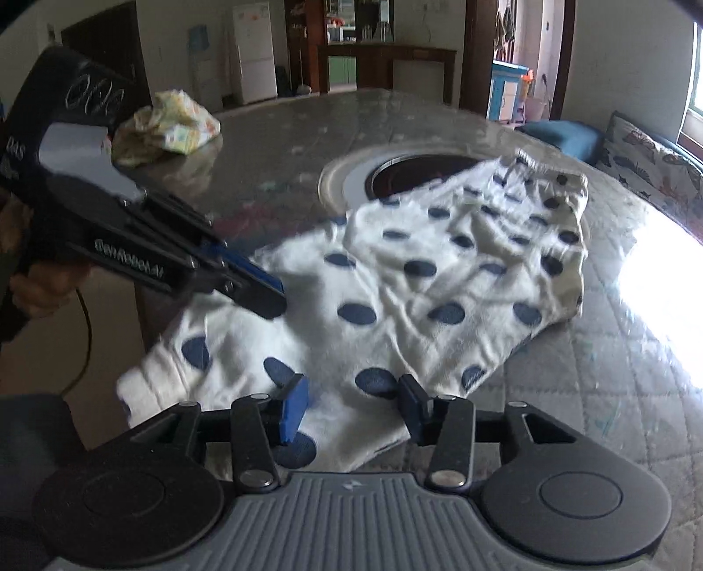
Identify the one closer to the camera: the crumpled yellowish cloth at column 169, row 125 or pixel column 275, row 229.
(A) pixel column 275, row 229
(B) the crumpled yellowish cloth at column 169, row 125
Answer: (A) pixel column 275, row 229
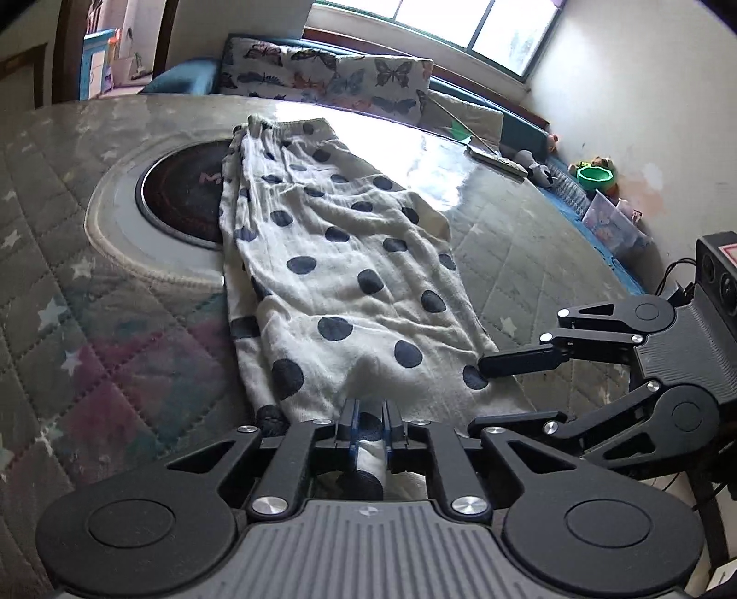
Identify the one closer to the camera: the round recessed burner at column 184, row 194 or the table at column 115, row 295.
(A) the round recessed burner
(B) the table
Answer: (B) the table
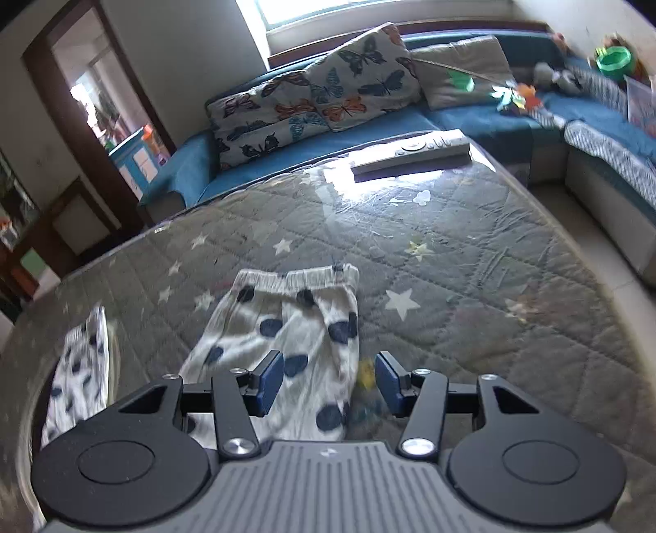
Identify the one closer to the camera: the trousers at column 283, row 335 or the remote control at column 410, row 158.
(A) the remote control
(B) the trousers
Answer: (B) the trousers
